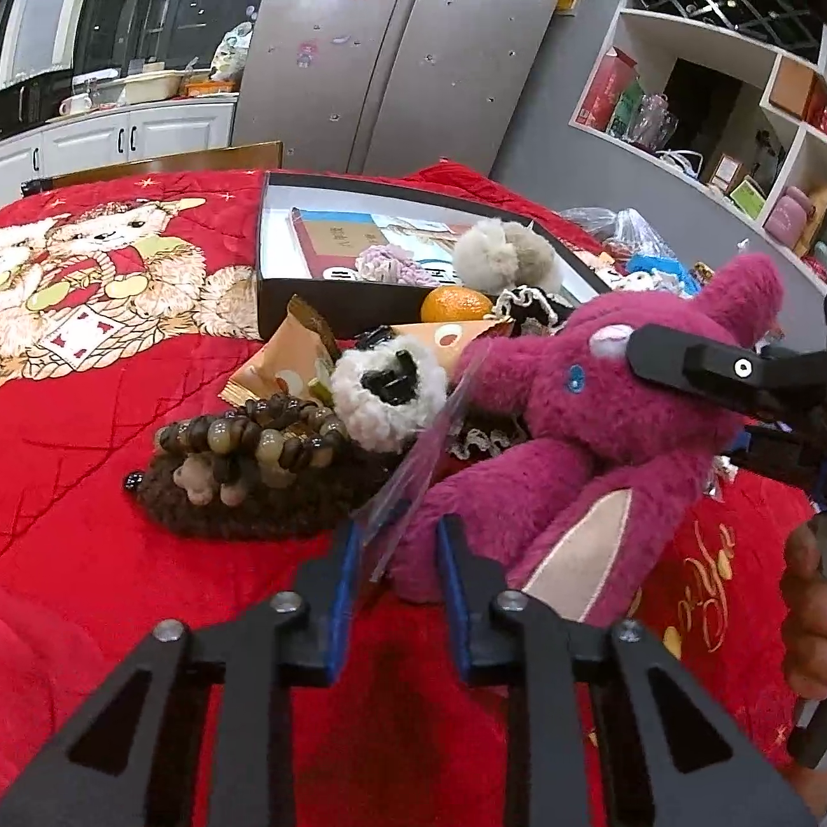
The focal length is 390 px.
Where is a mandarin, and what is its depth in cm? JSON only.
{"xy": [456, 305], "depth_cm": 18.9}
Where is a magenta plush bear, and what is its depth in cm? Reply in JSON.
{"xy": [600, 412], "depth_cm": 11.7}
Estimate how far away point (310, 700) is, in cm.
10.2
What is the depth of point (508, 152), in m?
1.130
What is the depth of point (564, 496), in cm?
11.9
